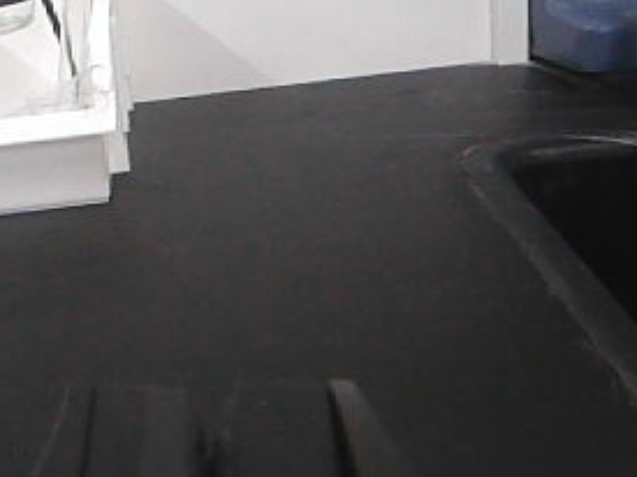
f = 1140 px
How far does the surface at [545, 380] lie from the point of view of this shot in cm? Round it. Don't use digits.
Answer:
Forty-nine centimetres.
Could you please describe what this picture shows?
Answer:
The picture shows a dark work surface with a black basin on the right, a white tray-like object holding clear items at the upper left, and part of a blue object at the upper right.
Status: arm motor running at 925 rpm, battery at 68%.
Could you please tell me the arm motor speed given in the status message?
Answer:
925 rpm
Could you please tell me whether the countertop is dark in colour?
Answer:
Yes, it is.
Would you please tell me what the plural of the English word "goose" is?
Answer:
Geese
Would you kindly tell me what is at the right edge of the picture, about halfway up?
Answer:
It is a black sink set into the surface.
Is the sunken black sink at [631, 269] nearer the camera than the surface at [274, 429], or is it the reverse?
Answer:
The surface at [274, 429].
